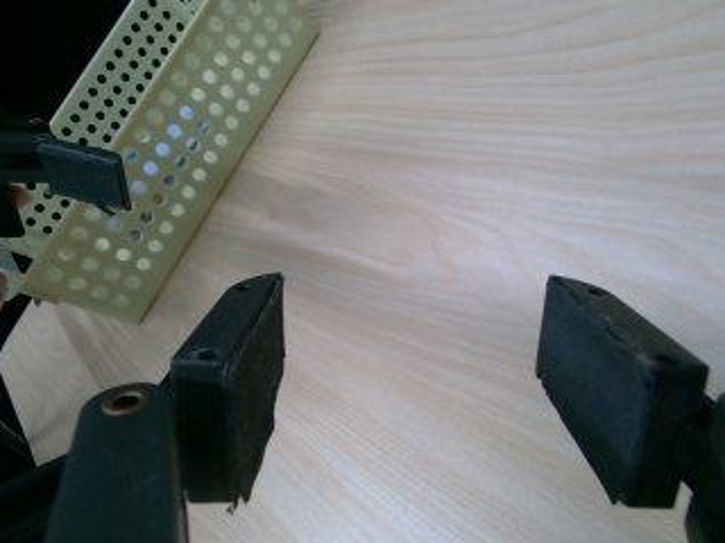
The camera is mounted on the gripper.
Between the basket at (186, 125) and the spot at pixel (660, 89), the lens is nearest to the spot at pixel (660, 89).
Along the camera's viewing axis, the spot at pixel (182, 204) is 0.351 m out.
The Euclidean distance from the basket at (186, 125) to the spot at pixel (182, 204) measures 0.055 m.
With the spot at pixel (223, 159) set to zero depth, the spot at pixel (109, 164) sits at -0.162 m.
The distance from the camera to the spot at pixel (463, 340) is 0.194 m.
